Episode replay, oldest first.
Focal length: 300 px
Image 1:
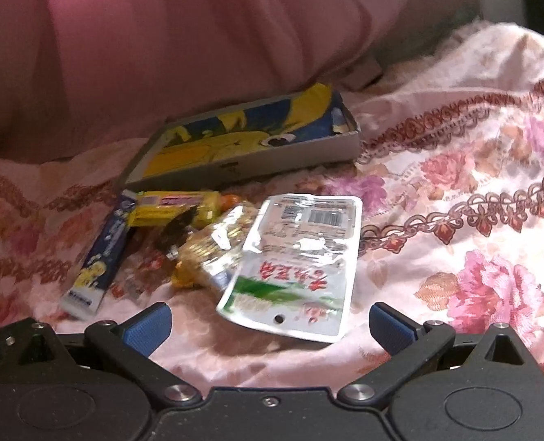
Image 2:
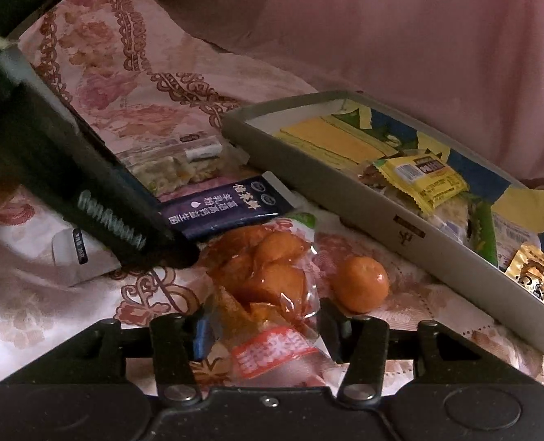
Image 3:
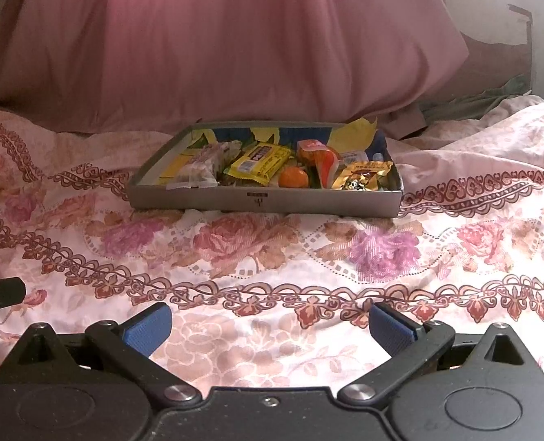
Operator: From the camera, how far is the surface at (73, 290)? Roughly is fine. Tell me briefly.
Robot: Looks like 26 cm.
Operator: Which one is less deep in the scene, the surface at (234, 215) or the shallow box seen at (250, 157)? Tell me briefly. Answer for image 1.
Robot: Going with the surface at (234, 215).
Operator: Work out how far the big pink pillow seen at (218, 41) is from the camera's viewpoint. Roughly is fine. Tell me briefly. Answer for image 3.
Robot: Estimated at 64 cm.
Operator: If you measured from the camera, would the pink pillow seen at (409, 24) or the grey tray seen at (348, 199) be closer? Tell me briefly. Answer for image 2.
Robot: The grey tray, it seems.
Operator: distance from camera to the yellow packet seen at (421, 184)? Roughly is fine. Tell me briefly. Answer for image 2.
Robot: About 21 cm.
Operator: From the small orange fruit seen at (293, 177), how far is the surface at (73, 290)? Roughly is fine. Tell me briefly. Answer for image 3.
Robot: Around 27 cm, point to point.
